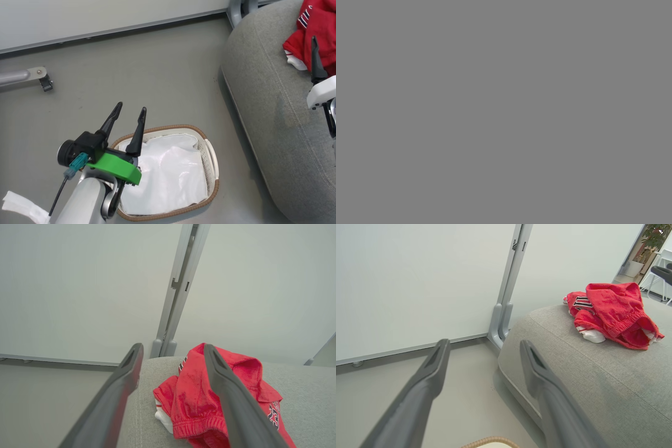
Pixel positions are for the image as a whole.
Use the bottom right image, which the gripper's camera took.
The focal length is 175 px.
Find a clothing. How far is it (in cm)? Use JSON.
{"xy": [612, 314], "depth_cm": 38.7}
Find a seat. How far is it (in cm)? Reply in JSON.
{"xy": [609, 385], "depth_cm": 36.8}
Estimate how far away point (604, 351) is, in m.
0.410
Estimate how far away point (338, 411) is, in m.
0.527
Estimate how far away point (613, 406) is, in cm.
35.4
